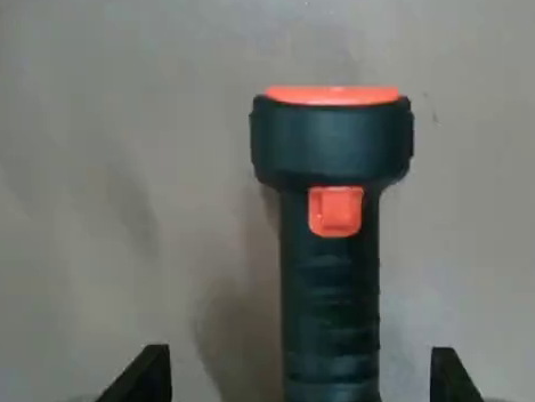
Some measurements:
Does the end effector need a leftward or rightward shift to align with the scanner at (332, 329)?
I'd say right.

Looking at the wrist camera feed, what's the up/down separation between the scanner at (332, 329) and the gripper's pointing line? Give it in centimeters.
I'd say 1.8 centimetres up.

